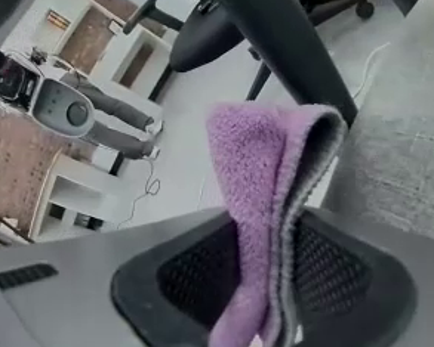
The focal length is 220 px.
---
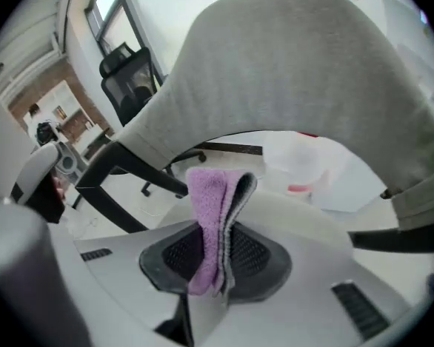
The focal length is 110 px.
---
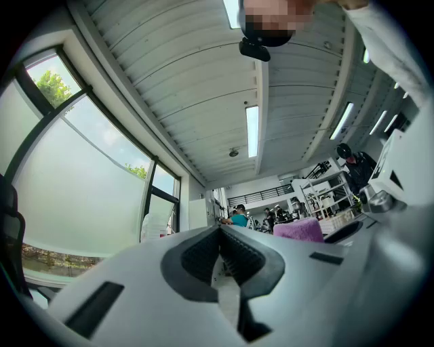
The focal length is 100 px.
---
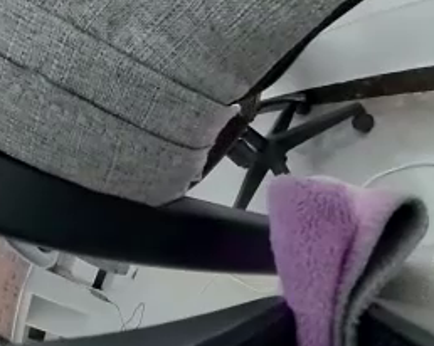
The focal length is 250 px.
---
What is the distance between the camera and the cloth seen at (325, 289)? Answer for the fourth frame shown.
The cloth seen at (325, 289) sits about 82 millimeters away.

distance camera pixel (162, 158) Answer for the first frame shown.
Around 1963 millimeters.

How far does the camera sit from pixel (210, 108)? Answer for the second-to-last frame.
The depth is 1507 millimeters.

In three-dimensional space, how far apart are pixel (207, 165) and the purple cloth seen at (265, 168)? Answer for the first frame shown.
Roughly 1281 millimeters in a straight line.

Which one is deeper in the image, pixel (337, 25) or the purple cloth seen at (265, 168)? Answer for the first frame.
Pixel (337, 25) is the more distant one.

